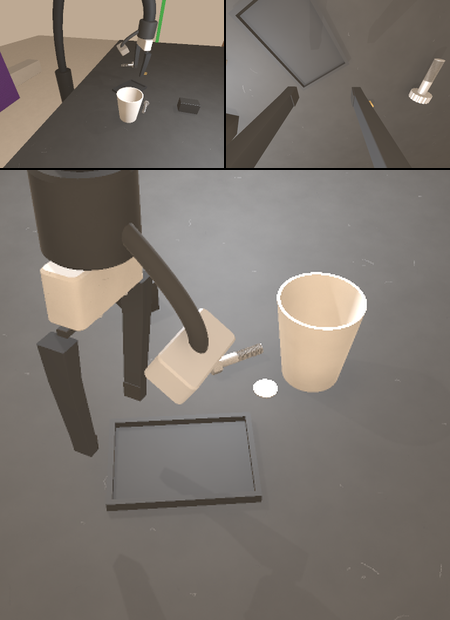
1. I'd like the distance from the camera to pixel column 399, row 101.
Around 25.4 centimeters
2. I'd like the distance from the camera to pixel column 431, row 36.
Around 17.9 centimeters
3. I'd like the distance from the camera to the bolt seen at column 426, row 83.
Around 20.2 centimeters
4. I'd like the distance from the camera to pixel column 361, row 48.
Around 17.6 centimeters
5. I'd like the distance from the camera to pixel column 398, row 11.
Around 15.4 centimeters
